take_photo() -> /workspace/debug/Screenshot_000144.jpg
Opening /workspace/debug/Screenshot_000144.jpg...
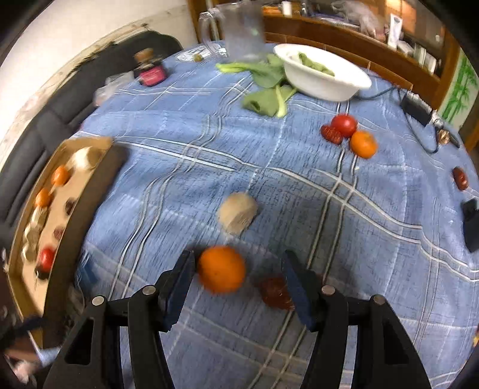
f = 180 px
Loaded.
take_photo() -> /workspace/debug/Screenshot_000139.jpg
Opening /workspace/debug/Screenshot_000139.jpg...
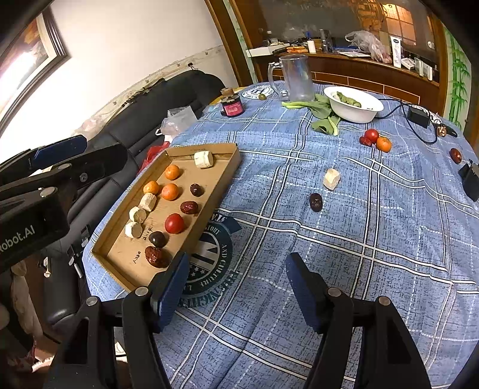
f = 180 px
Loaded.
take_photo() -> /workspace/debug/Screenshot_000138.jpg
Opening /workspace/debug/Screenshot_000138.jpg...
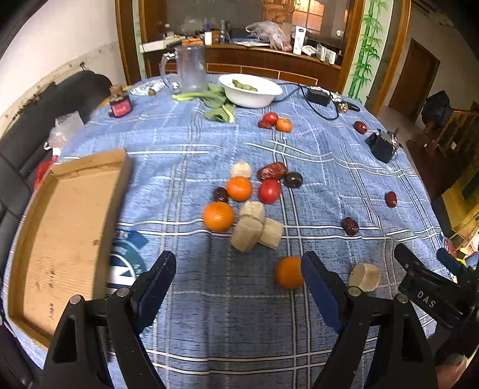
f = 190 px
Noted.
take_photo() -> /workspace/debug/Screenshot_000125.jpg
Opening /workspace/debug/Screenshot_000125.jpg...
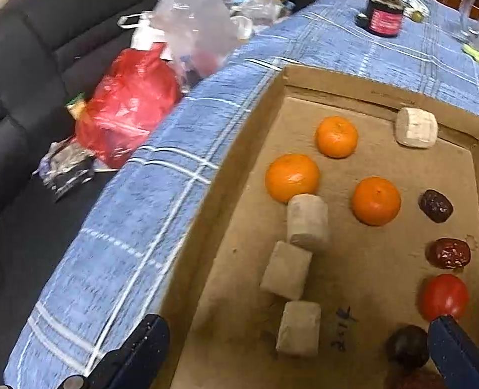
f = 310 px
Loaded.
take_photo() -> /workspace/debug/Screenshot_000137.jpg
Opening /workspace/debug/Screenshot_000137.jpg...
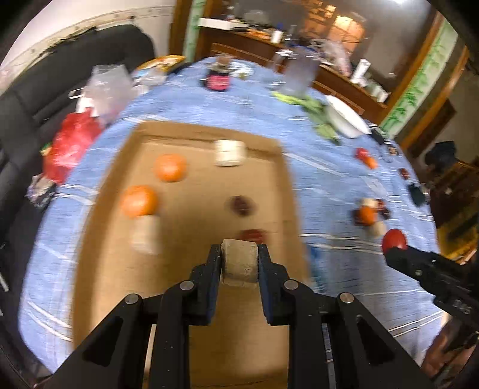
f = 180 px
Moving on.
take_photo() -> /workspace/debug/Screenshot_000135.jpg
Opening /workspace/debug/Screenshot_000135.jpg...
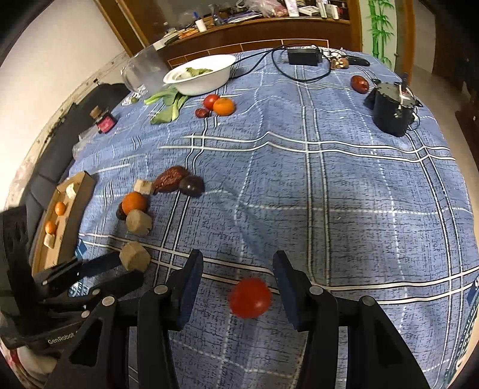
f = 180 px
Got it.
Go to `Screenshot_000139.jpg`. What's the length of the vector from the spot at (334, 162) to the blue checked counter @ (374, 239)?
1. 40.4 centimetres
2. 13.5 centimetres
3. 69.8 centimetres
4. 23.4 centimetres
2.
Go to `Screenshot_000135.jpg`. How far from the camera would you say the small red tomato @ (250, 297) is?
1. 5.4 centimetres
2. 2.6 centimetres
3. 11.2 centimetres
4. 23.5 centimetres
3.
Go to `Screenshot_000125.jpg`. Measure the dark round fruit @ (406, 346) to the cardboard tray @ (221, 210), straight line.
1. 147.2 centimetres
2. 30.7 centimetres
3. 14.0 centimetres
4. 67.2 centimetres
3.
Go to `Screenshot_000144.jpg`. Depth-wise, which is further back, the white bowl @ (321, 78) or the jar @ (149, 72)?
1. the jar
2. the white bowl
1.
